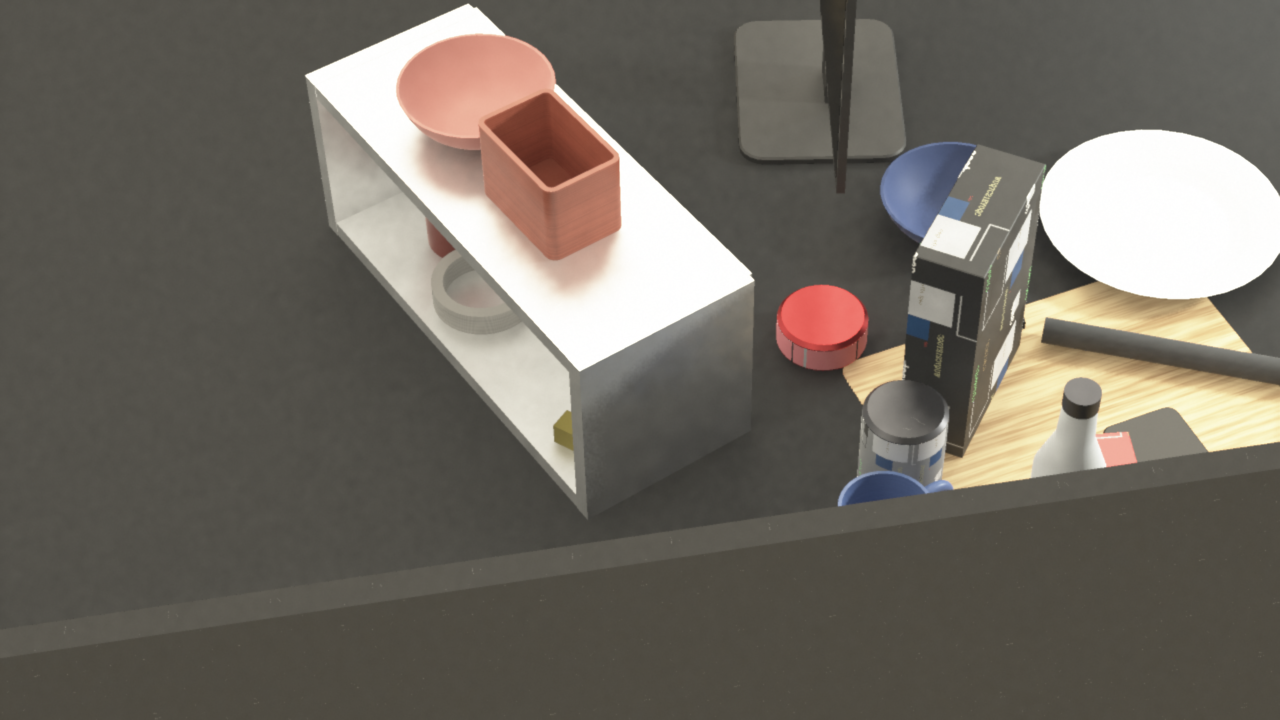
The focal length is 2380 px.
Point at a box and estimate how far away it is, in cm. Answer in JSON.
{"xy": [973, 287], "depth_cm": 198.0}
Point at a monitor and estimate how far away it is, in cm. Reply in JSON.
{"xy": [799, 96], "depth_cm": 246.1}
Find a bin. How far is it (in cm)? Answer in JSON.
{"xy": [555, 160], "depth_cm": 212.4}
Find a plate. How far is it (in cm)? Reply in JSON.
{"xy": [1162, 214], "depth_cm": 233.9}
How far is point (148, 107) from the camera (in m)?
2.484
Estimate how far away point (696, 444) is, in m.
2.126
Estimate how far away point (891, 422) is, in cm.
202.1
